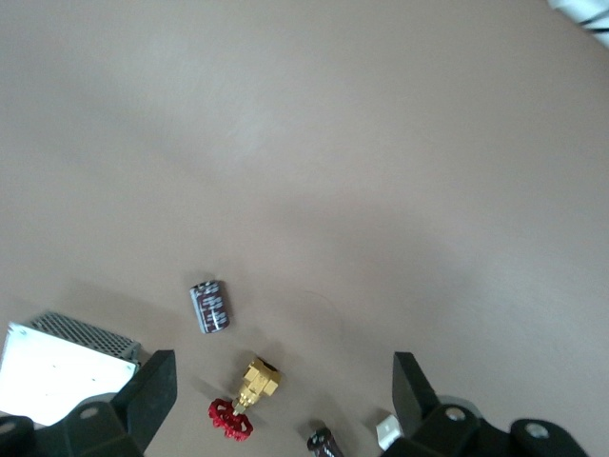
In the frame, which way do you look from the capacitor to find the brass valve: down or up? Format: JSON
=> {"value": "down"}
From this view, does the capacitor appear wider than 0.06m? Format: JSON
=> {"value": false}
